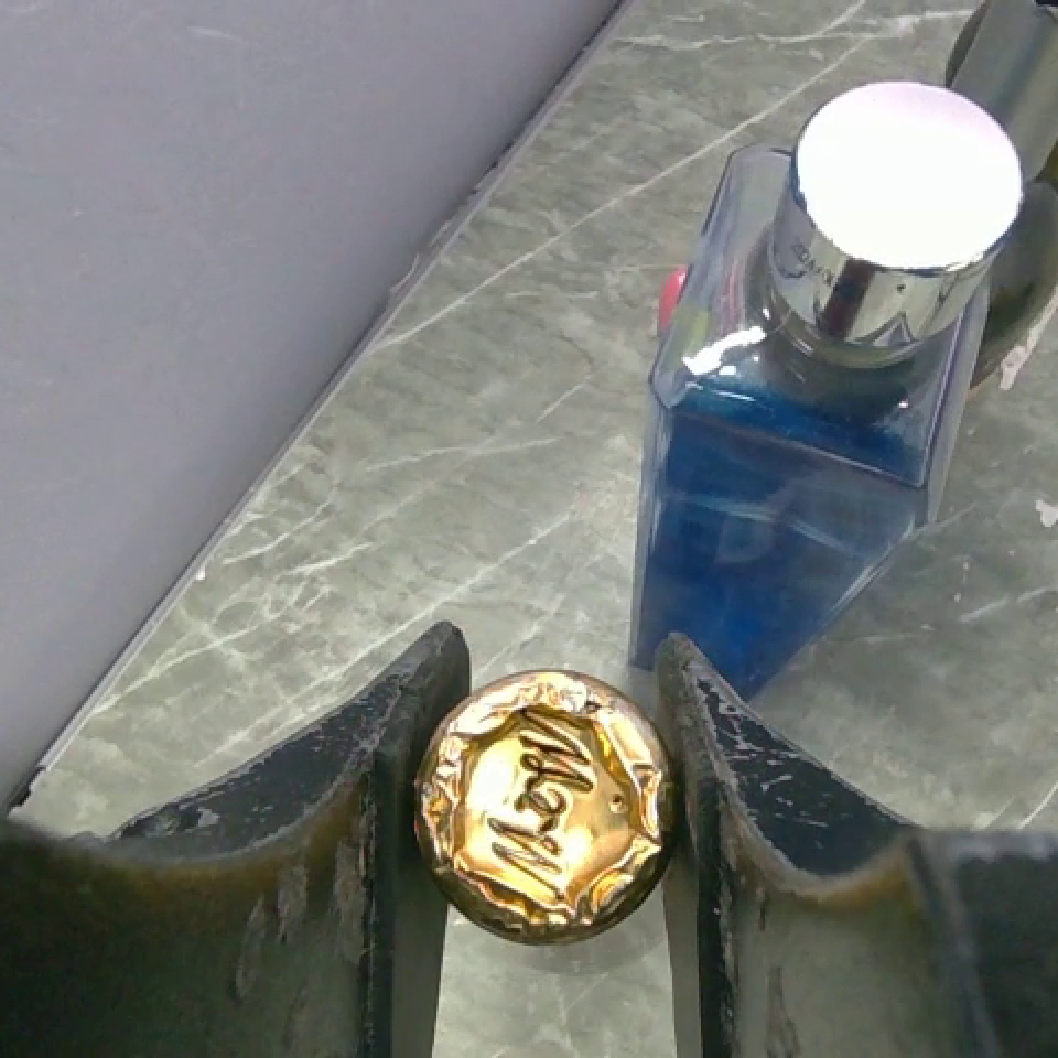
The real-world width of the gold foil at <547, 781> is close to 21 millimetres.
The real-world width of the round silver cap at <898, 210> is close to 30 millimetres.
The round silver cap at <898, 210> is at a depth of 134 millimetres.
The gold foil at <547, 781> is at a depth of 100 millimetres.
